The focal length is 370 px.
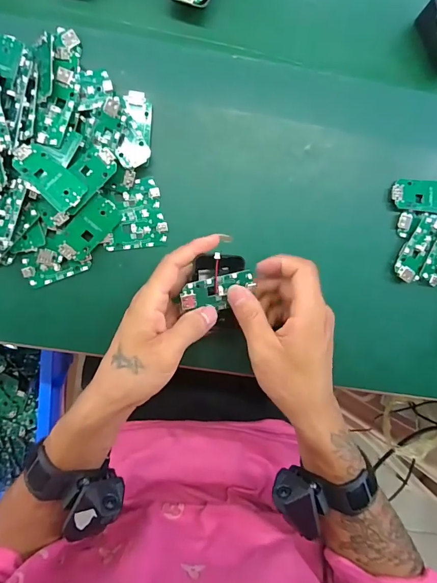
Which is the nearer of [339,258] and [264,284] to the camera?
[264,284]

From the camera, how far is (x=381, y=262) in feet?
1.215

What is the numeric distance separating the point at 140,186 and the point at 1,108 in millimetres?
129

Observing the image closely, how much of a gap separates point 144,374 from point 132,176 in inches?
7.08

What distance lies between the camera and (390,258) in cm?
36.9

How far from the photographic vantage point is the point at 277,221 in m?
0.359

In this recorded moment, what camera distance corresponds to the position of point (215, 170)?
1.137 feet

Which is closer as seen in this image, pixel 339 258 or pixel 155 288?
pixel 155 288

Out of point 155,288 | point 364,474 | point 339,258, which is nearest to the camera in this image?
point 155,288

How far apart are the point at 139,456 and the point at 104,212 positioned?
0.897ft

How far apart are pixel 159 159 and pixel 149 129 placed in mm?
27

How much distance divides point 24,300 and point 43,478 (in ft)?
0.517

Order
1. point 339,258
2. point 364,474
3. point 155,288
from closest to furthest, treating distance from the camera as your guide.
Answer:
1. point 155,288
2. point 364,474
3. point 339,258

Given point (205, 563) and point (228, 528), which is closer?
point (205, 563)

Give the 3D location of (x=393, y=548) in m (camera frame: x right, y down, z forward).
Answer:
(0.157, 0.230, 0.332)

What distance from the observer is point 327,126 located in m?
0.353

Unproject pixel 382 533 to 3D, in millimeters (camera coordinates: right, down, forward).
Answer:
(146, 215, 328)

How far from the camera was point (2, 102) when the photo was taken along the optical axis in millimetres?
317

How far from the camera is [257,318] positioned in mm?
296

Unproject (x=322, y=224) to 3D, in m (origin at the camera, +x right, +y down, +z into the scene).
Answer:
(0.103, -0.066, 0.366)

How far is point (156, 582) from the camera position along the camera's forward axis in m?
0.290

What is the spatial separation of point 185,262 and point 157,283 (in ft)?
0.091

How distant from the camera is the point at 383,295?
1.220ft
